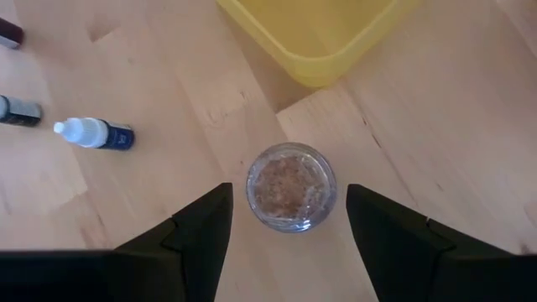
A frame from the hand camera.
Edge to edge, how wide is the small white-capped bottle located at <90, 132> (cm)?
1.7 centimeters.
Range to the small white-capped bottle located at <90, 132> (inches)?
6.1 inches.
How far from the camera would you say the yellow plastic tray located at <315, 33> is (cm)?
17.1 centimeters.
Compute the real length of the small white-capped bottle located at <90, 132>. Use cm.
4.6 centimeters.
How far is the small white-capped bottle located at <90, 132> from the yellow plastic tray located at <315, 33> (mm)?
147 millimeters.
